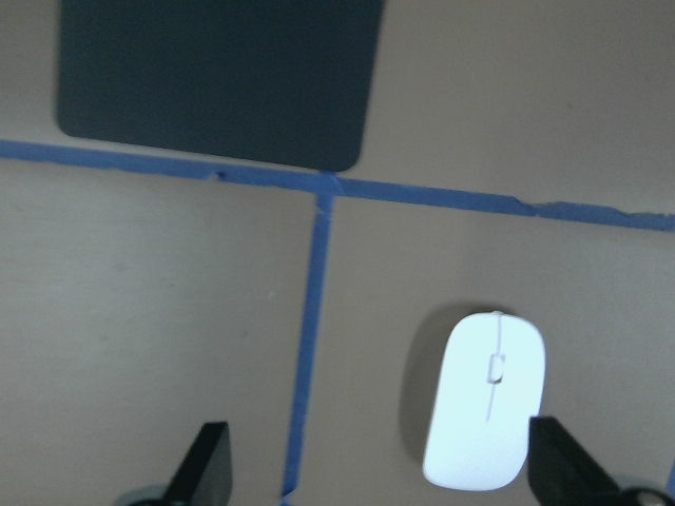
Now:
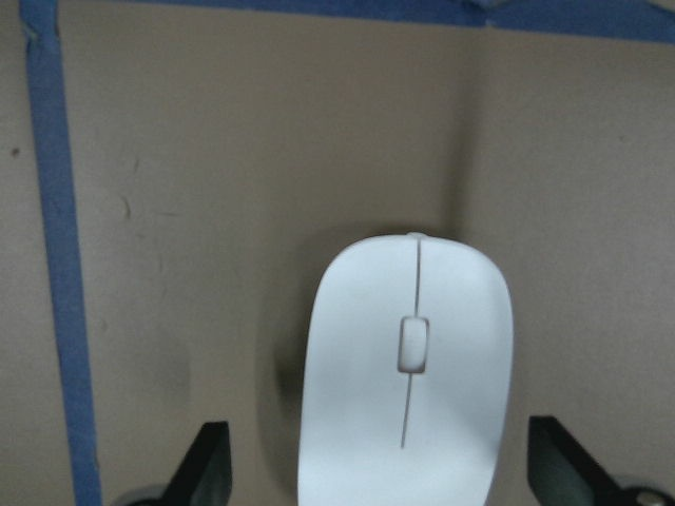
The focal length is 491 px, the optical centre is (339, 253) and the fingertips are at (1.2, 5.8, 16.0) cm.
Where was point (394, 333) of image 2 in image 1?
[487, 362]
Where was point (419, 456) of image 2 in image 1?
[495, 427]
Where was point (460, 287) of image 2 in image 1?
[520, 340]
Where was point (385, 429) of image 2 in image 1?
[477, 411]
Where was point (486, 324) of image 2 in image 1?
[533, 359]
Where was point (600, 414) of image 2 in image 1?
[589, 412]
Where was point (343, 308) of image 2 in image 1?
[461, 347]
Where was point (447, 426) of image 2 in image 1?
[511, 412]
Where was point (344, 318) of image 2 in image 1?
[461, 353]
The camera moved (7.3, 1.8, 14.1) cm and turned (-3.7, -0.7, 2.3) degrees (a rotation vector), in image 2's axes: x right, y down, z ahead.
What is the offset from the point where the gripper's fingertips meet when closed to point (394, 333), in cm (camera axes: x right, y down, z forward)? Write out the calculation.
Match in image 1: (487, 362)
Lens distortion: small
Corrected for the turn = (487, 362) rotated by (3.7, 0.7, -2.3) degrees = (495, 323)
Parallax in x = 495 - 394 = 101 px
Pixels from centre = 495 - 339 = 156 px
Depth = (focal length * move right - pixels from centre * move ahead) / parallax = (491 * 7.3 - 156 * 14.1) / 101 = (3584.3 - 2199.6) / 101 = 1384.7 / 101 = 13.7 cm
Right of the camera = (x - centre x) * depth / focal length = (394 - 339) * 13.7 / 491 = 1.5 cm
Down from the camera = (y - centre y) * depth / focal length = (333 - 253) * 13.7 / 491 = 2.2 cm
From the fingertips = (right, down, depth) - fingertips = (1.5, 2.2, 13.7) - (1.2, 5.8, 16.0) = (0.3, -3.6, -2.3) cm
Is that point where the fingertips would close? no
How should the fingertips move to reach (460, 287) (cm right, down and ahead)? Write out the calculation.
Match in image 1: (520, 340)
Lens distortion: small
Corrected for the turn = (520, 340) rotated by (3.7, 0.7, -2.3) degrees = (528, 301)
Parallax in x = 528 - 460 = 68 px
Pixels from centre = 528 - 339 = 189 px
Depth = (focal length * move right - pixels from centre * move ahead) / parallax = (491 * 7.3 - 189 * 14.1) / 68 = (3584.3 - 2664.9) / 68 = 919.4 / 68 = 13.5 cm
Right of the camera = (x - centre x) * depth / focal length = (460 - 339) * 13.5 / 491 = 3.3 cm
Down from the camera = (y - centre y) * depth / focal length = (287 - 253) * 13.5 / 491 = 0.9 cm
From the fingertips = (right, down, depth) - fingertips = (3.3, 0.9, 13.5) - (1.2, 5.8, 16.0) = (2.1, -4.9, -2.5) cm
Is that point where the fingertips would close? no
